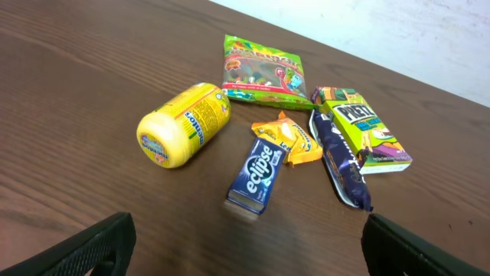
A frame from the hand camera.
How far do I need to slide sideways to line up with the container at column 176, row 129? (Unit: millimeters) Just the number. Positive means right.
Answer: -62
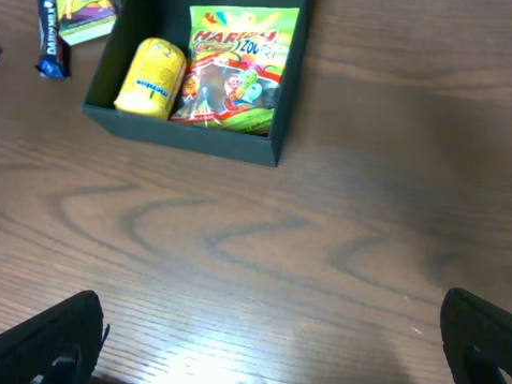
How far do I need to slide sideways to line up with the box at column 154, row 17? (Unit: millimeters) Just the number. Positive means right.
Answer: -144
